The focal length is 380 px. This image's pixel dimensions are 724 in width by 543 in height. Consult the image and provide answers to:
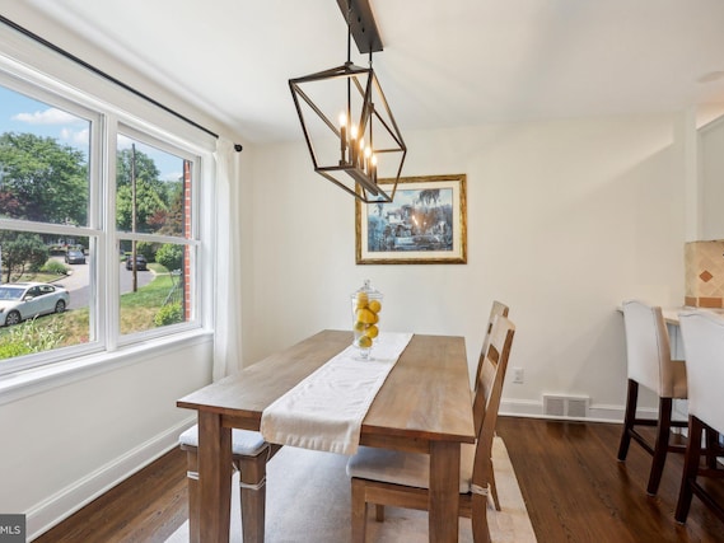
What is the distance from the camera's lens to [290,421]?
1.21 m

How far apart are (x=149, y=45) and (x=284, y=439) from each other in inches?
83.5

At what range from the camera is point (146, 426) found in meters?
2.33

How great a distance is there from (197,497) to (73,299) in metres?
1.32

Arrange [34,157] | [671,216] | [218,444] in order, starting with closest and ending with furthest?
[218,444] → [34,157] → [671,216]

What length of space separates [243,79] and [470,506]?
2568 mm

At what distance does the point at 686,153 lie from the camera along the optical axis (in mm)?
2980

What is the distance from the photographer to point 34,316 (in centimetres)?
180

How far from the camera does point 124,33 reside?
189 centimetres

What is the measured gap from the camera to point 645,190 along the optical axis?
120 inches

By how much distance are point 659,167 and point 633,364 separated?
1606 mm

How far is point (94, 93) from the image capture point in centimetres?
196

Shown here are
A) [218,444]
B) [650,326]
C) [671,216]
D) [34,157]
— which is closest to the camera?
[218,444]

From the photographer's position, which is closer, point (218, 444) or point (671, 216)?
point (218, 444)

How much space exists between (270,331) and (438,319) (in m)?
1.59

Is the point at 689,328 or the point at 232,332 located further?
the point at 232,332

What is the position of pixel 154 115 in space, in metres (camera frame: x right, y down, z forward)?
(-1.34, -1.01, 2.39)

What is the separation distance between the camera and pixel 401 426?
3.79 ft

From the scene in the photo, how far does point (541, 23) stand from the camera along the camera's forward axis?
74.4 inches

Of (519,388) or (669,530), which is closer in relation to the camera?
(669,530)

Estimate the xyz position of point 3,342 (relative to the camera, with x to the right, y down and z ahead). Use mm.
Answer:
(-1639, 326, 1658)

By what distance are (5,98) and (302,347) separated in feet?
6.11

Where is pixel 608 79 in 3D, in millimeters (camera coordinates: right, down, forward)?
(1554, -1214, 2479)
